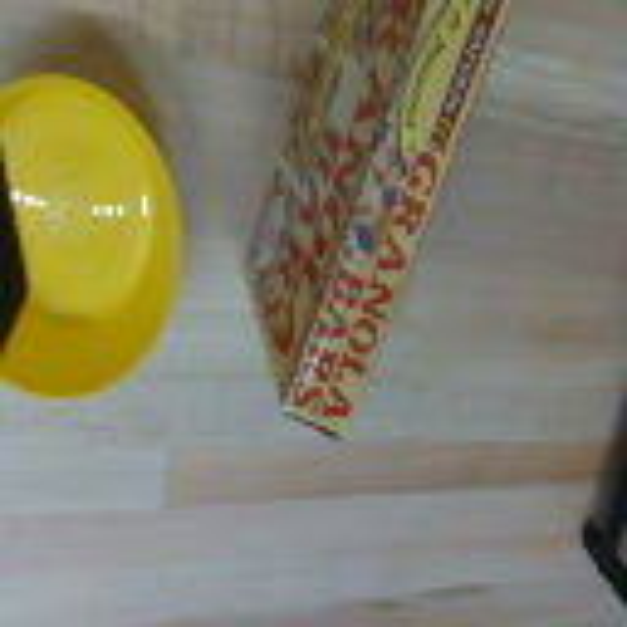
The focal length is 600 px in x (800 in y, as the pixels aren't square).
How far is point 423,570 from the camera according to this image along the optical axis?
1.679 ft

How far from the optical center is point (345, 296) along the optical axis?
10.95 inches

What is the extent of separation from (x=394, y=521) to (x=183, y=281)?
0.230m

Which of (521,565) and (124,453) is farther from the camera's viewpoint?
(521,565)

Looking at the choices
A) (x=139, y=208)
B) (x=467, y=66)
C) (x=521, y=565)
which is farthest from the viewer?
(x=521, y=565)

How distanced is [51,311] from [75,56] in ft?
0.353

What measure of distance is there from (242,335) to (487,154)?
19.1 centimetres

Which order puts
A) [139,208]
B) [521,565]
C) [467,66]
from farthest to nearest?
[521,565] → [139,208] → [467,66]

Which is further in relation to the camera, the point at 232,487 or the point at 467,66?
the point at 232,487

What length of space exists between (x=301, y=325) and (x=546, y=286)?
249 millimetres

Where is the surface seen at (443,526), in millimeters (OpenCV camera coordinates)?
(107, 134, 505)

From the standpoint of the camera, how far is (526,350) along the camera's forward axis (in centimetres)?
47.7

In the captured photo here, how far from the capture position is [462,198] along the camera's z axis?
0.421m

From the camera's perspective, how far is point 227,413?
413 millimetres

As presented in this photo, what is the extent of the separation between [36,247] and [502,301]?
31.8 cm

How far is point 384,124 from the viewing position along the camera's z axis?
0.258 m

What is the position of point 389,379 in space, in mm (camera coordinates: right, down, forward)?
(55, 37, 446)

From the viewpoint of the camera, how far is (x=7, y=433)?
370 millimetres

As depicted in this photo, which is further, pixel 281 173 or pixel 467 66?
pixel 281 173

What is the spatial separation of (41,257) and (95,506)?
133 millimetres

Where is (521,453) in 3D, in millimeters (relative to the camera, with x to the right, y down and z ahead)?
(173, 88, 507)

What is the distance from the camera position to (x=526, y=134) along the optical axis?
16.58 inches

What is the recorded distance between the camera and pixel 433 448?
47.7 cm
